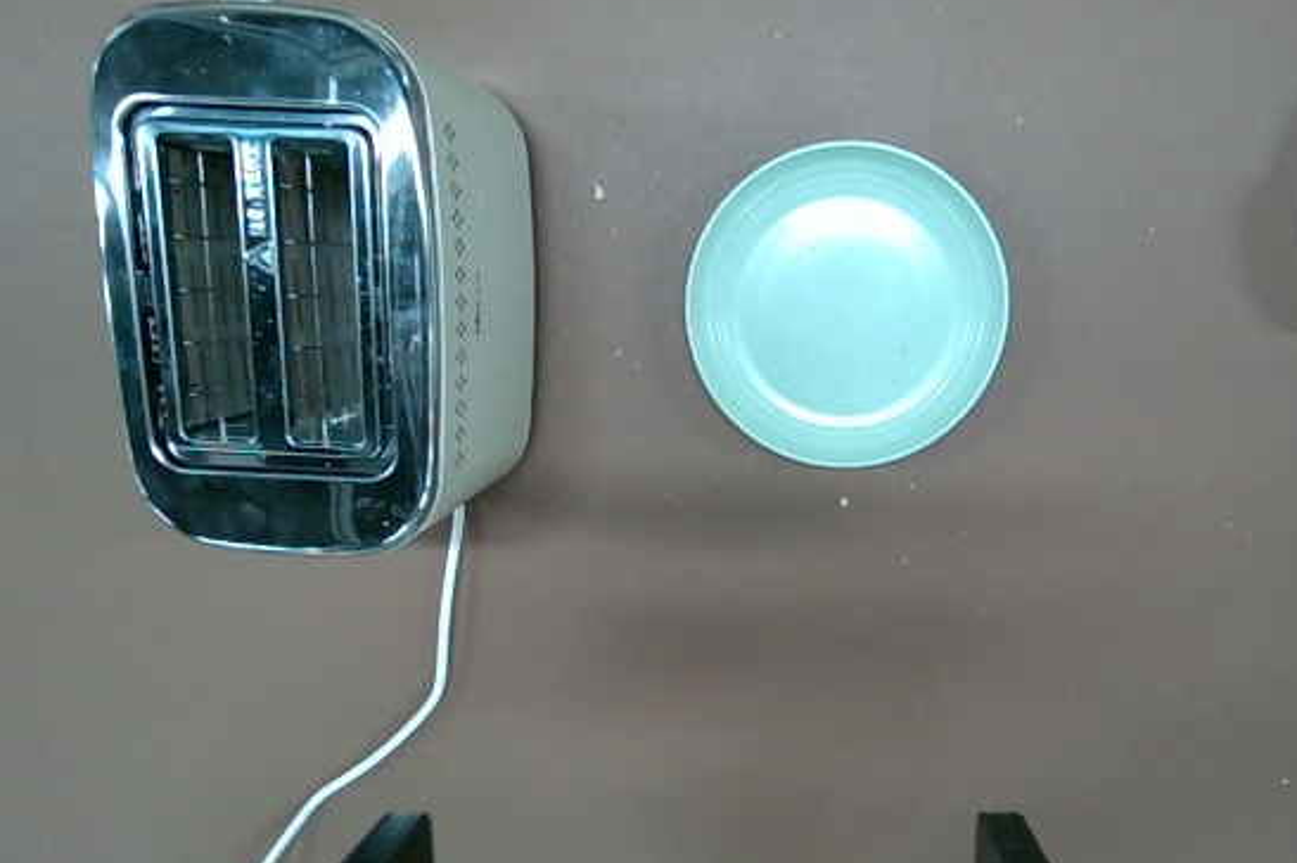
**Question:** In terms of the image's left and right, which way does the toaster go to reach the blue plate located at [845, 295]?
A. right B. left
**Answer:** A

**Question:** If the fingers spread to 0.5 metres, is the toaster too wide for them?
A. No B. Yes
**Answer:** A

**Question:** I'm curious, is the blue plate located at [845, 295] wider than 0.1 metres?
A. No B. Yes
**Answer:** B

